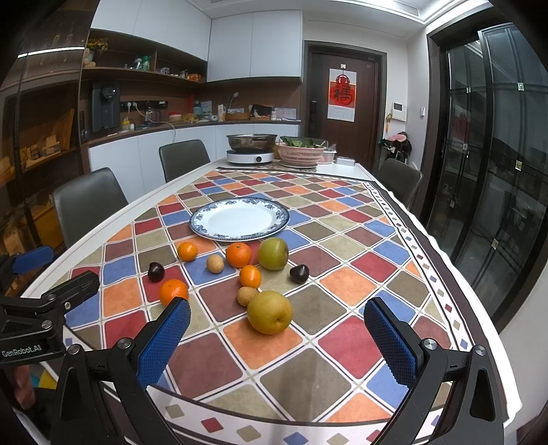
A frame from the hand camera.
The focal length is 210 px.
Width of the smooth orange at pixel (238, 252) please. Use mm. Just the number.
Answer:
39
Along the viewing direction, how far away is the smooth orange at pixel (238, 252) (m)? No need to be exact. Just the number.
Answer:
0.31
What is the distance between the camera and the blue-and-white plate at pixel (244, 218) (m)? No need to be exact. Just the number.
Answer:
0.47
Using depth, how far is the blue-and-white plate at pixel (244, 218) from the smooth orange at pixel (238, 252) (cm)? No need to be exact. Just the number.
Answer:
17
